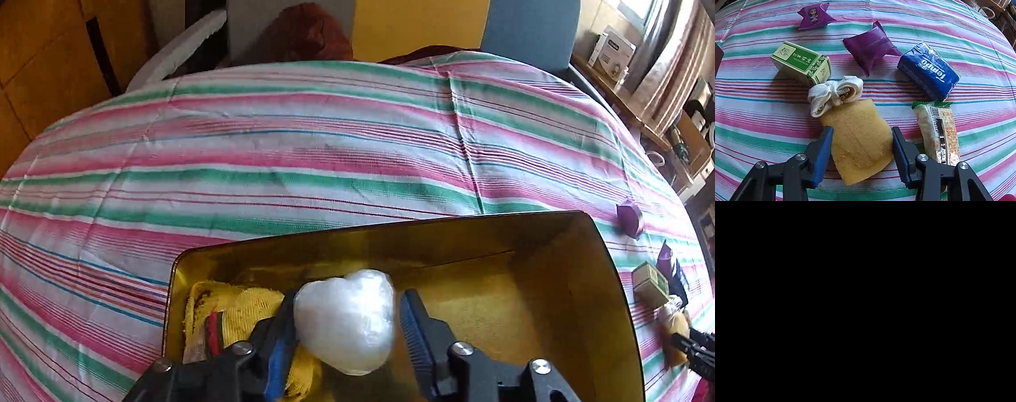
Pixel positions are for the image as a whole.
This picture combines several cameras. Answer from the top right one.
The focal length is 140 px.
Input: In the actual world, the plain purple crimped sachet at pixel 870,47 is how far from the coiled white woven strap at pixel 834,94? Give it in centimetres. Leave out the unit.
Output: 7.3
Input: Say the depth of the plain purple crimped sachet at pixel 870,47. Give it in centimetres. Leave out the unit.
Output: 15.6
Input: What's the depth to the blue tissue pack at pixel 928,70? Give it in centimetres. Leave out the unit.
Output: 15.0
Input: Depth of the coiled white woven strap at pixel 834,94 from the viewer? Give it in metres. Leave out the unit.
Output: 0.118
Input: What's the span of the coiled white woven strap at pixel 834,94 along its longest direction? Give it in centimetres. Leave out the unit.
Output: 5.1
